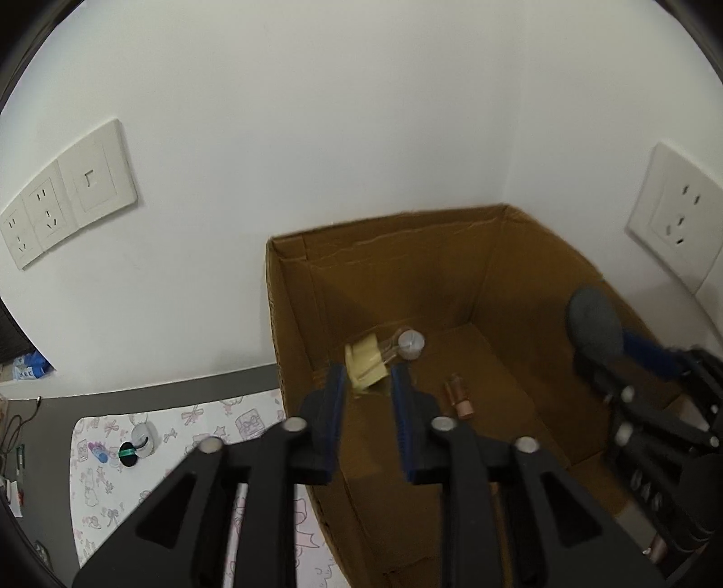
Query: Need the farther of the small white cap located at x=411, y=344 and the open cardboard box located at x=384, y=222 from the camera. Answer in a sentence.
Result: Seen from the camera, of the small white cap located at x=411, y=344 and the open cardboard box located at x=384, y=222 the further one is the small white cap.
Query: Depth to the copper-coloured tube located at x=459, y=398, please. Report lengths in m. Answer in a sentence.
Result: The copper-coloured tube located at x=459, y=398 sits 0.322 metres from the camera.
Query: Need depth of the dark grey rounded sponge located at x=594, y=324 from the camera. Report lengths in m. Answer in a sentence.
Result: From where the picture was taken, the dark grey rounded sponge located at x=594, y=324 is about 0.123 metres away.
Query: depth from camera for the patterned mat located at x=204, y=421
Report lengths in m. Answer in a sentence.
Result: From where the picture was taken, the patterned mat located at x=204, y=421 is about 0.321 metres away.
Query: How much extra depth does the point at x=526, y=196 have over the point at x=457, y=110? Report lengths in m. Answer in a sentence.
Result: In this image, the point at x=526, y=196 is behind the point at x=457, y=110 by roughly 0.052 metres.
Query: is the point at x=552, y=125 nearer to camera compared to the point at x=507, y=438
(yes/no)
Result: yes
